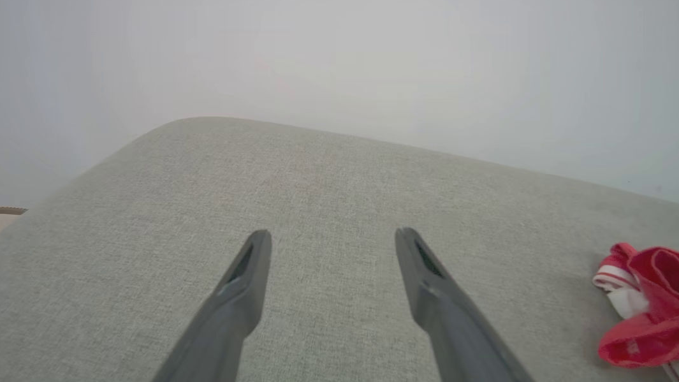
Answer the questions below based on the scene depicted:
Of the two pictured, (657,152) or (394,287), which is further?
(657,152)

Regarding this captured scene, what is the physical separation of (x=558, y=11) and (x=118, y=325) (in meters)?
0.679

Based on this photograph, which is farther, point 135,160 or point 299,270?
point 135,160

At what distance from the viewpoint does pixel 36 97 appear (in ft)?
1.990

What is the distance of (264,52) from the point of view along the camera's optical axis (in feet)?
1.811

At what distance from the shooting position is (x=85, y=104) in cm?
61.0

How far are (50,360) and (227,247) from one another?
4.90 inches

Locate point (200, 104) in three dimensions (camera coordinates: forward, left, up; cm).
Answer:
(61.6, 27.5, 17.2)

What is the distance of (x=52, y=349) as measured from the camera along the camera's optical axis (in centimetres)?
18.1

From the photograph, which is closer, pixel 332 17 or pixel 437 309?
pixel 437 309

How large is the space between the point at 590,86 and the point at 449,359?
66.7 cm

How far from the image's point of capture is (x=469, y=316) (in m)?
0.065

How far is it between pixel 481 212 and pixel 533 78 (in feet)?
1.249

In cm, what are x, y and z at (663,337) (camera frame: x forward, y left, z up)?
(16.9, -18.4, -8.4)

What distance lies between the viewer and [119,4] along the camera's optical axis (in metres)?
0.519

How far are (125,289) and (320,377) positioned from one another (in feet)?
0.497

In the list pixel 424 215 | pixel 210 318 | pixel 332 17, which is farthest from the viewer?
pixel 332 17

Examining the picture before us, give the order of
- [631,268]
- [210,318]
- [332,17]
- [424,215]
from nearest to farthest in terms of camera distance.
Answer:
[210,318]
[631,268]
[424,215]
[332,17]

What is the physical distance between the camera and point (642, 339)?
0.176 m

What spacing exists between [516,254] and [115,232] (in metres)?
0.338

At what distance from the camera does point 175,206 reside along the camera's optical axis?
28.8 cm

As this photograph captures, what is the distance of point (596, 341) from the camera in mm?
203

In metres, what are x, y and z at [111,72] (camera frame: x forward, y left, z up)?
(0.585, 0.439, 0.230)
